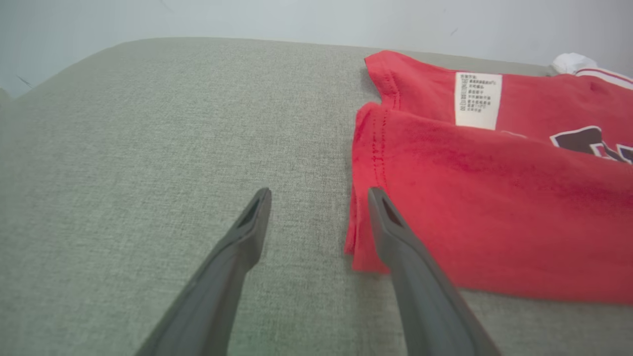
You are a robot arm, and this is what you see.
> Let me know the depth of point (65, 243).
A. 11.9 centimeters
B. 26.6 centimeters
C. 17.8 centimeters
A
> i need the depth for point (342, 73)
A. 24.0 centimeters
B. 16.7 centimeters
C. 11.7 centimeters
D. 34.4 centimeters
A
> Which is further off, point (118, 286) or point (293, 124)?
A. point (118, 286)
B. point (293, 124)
B
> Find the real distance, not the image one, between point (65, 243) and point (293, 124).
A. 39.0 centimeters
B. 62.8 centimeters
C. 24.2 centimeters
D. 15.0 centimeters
D
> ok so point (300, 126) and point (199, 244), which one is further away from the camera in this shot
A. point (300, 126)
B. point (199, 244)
A
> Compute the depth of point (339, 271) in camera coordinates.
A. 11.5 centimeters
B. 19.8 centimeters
A
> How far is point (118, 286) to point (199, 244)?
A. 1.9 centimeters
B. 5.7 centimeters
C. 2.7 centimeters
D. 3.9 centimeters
D
